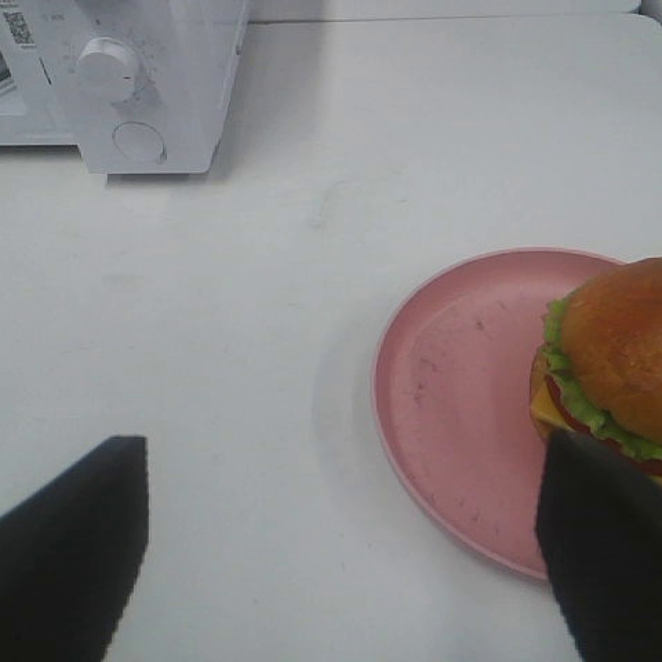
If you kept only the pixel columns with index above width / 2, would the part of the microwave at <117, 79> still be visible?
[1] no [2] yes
[1]
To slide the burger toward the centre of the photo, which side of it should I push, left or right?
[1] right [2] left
[1]
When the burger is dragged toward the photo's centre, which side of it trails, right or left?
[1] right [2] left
[1]
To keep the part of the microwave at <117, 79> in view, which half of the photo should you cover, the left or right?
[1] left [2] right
[2]
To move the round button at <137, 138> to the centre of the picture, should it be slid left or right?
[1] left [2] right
[2]
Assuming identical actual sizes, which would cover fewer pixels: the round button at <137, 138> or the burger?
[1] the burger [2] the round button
[2]
